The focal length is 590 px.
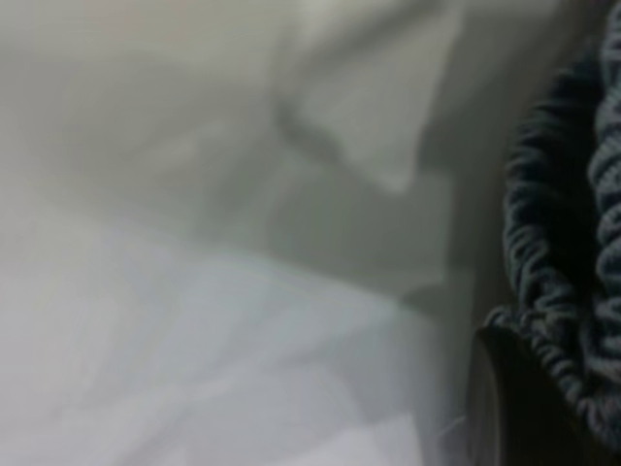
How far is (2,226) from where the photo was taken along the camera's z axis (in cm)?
11.5
